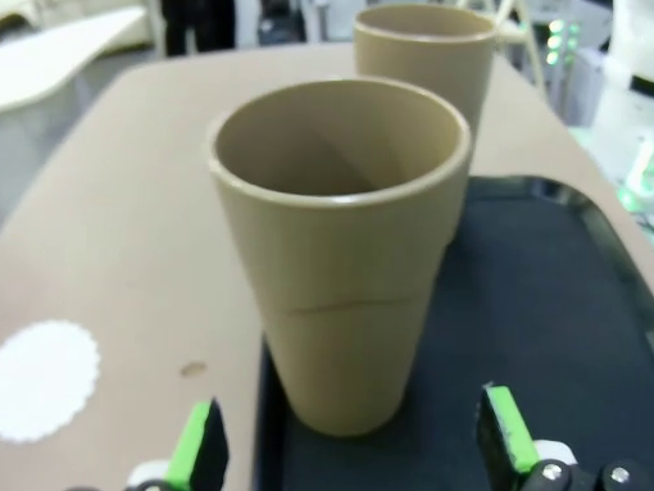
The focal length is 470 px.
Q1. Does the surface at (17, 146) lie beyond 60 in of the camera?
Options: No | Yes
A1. No

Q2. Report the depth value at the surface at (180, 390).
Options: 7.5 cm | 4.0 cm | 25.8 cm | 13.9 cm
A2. 25.8 cm

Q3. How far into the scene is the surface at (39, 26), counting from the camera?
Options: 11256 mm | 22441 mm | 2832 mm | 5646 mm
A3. 2832 mm

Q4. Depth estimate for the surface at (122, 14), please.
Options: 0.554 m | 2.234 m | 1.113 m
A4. 1.113 m

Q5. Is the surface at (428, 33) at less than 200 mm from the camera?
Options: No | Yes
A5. No

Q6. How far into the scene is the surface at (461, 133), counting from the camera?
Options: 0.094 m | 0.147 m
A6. 0.147 m

